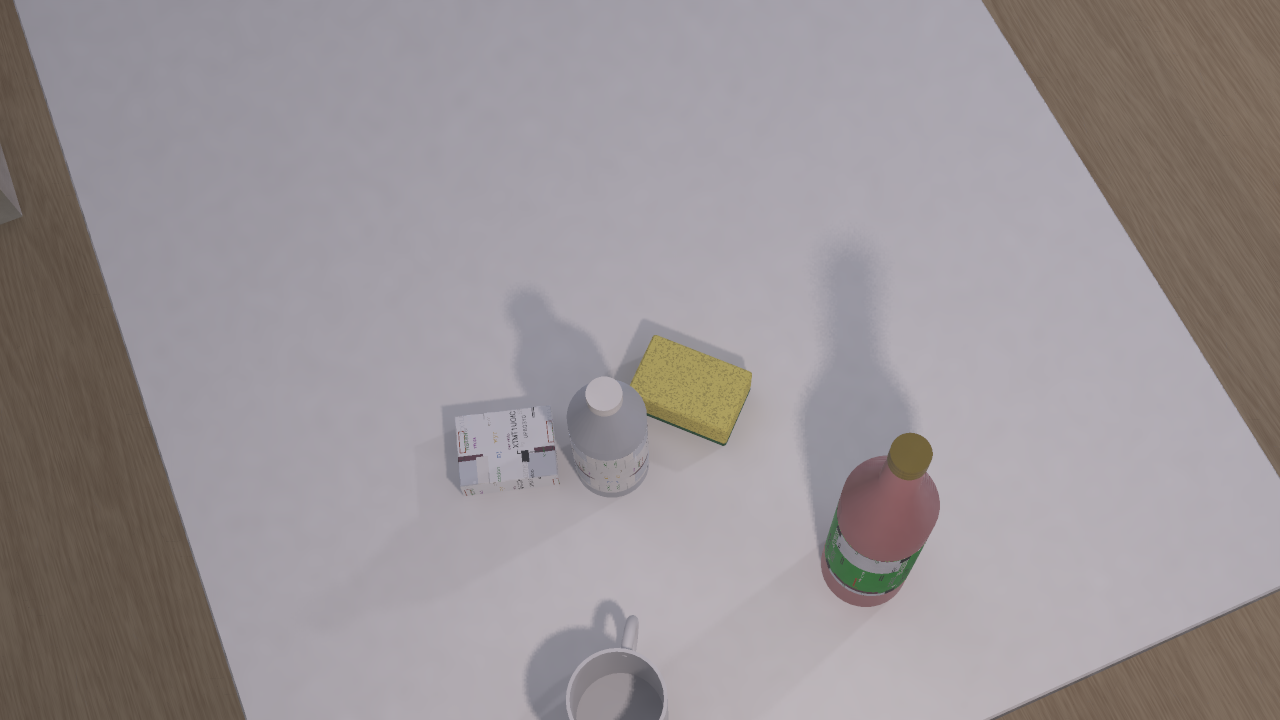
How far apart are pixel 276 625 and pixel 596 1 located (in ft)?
2.33

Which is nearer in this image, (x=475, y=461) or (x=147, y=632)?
(x=475, y=461)

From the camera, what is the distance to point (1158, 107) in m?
2.36

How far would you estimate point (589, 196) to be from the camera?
1511 mm

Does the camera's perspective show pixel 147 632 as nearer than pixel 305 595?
No

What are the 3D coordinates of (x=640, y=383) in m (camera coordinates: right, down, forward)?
(0.000, 0.021, 1.391)

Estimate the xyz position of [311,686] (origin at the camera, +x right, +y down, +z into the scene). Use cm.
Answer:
(-28.4, 28.3, 133.1)

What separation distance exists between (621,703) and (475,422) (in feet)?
0.93

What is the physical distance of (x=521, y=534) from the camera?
137.9cm

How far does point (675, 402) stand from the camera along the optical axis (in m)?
1.38

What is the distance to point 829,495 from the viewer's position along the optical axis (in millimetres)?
1387

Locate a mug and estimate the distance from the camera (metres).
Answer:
(618, 684), 1.321 metres

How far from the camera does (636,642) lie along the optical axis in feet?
4.30

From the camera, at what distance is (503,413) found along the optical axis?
54.84 inches

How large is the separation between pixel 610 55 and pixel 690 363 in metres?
0.37

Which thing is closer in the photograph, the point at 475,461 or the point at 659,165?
the point at 475,461

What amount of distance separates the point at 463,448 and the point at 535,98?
0.39 metres

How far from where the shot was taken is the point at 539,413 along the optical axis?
139.2 cm

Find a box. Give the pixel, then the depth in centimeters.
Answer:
(506, 450), 137.9 centimeters
